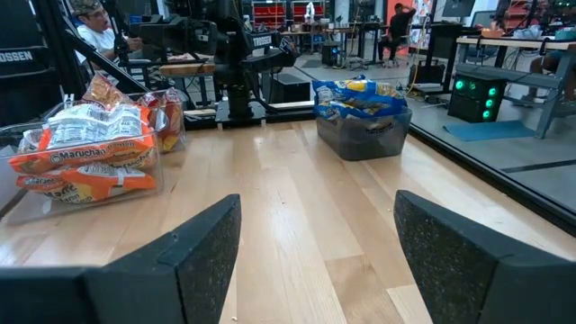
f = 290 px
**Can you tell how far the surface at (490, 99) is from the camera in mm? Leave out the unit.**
3071

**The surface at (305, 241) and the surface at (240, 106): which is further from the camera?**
surface at (240, 106)

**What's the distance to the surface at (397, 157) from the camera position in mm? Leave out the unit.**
543

